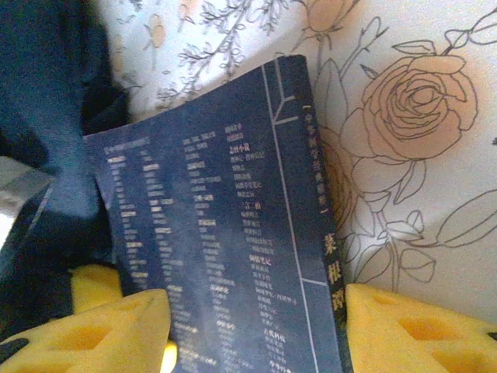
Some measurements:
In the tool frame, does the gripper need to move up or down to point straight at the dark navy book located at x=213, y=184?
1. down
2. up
2. up
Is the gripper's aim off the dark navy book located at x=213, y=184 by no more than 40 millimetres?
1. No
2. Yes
2. Yes
